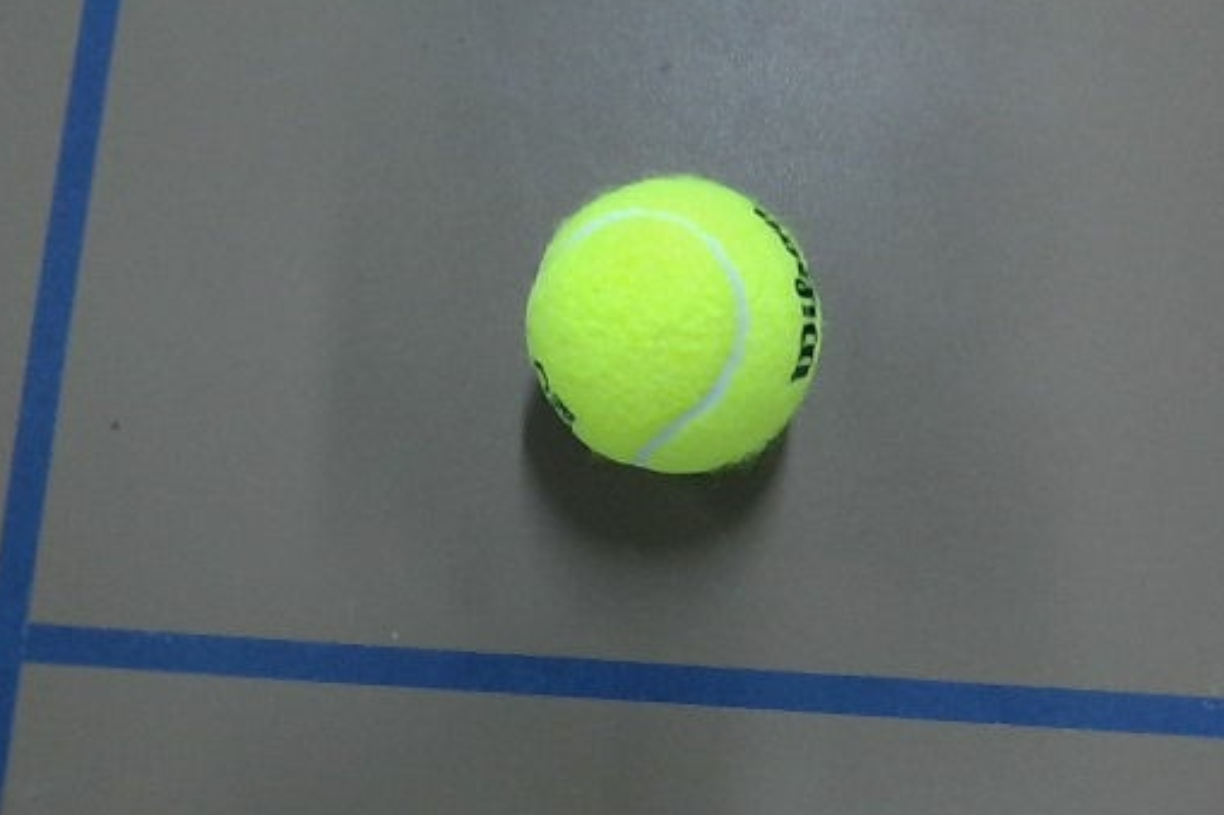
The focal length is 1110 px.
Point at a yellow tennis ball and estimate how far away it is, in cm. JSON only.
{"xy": [672, 323], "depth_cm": 23.1}
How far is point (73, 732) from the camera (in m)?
0.282
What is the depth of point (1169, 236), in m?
0.299
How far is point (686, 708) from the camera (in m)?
0.284
